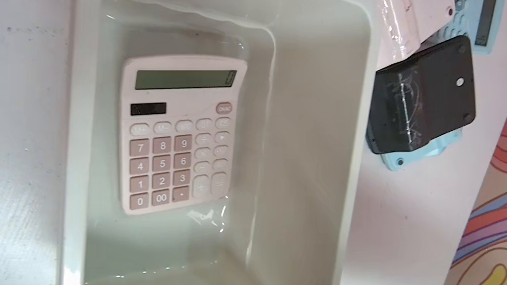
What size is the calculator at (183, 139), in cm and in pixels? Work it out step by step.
Actual size ≈ 14.2 cm
Edges: (183, 55), (183, 206)
Size in the image = 206 - 55 = 151 px
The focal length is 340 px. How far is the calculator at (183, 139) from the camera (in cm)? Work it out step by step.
Distance = focal length × actual size / size in the image = 340 × 14.2 / 151 = 32.0 cm
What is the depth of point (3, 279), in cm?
29.2
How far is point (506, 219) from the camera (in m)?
0.683
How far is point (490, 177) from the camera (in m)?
0.732
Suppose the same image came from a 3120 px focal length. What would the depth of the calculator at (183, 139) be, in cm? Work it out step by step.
Distance = focal length × actual size / size in the image = 3120 × 14.2 / 151 = 293.4 cm
